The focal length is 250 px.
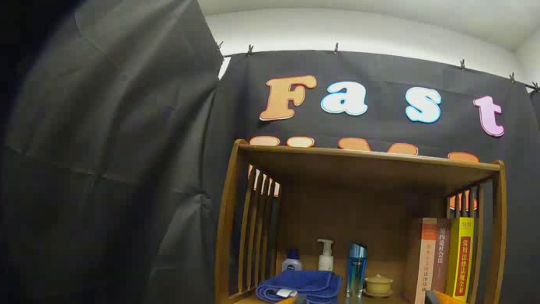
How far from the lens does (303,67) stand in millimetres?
1611

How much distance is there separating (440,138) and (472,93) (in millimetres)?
564

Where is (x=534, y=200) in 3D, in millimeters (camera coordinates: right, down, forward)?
(1426, 238, 804)

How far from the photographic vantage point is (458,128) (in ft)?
3.701

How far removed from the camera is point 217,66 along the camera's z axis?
5.376ft

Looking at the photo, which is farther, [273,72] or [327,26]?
[327,26]

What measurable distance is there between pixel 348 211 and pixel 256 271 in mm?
377

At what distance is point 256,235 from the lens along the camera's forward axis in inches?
27.03

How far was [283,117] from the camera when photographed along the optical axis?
4.575 feet

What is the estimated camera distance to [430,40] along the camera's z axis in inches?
85.55

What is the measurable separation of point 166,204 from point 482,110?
1.871 metres

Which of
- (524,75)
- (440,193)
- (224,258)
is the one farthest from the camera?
(524,75)

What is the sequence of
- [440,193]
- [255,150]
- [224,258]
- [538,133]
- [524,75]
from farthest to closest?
[524,75], [538,133], [440,193], [255,150], [224,258]

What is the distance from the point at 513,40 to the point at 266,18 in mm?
3246

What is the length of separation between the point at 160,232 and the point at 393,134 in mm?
1267

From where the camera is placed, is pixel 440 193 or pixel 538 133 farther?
pixel 538 133

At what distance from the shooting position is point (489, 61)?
1.881 metres

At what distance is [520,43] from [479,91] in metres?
2.299

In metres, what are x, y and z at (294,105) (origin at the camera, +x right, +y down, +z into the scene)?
(0.126, -0.302, 1.427)

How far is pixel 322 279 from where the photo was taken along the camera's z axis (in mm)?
557

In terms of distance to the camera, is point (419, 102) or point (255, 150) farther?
point (419, 102)

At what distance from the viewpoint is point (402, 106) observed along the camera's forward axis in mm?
1271

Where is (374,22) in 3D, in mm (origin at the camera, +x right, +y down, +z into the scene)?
(1009, -1800, 2462)
